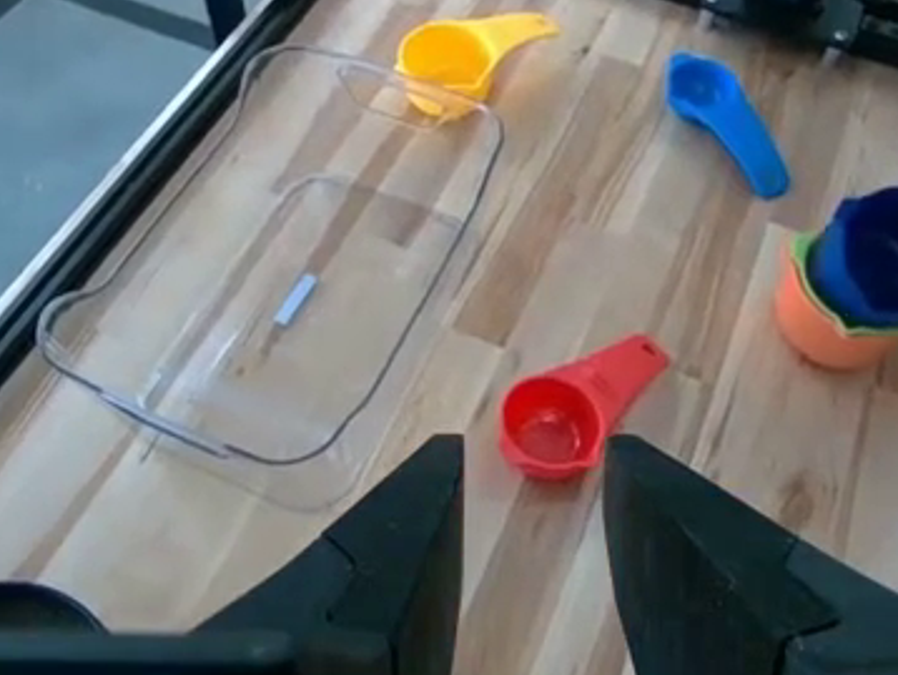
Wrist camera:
Suppose the red cup near (568, 405) and the blue cup near (896, 272) trade spots. Would the red cup near (568, 405) then be the one farther left in the image? Answer in JSON.
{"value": "no"}
If the image were flipped so that up becomes down, which side of the blue cup near (896, 272) would the red cup near (568, 405) be on, right or left? Answer in JSON.
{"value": "left"}
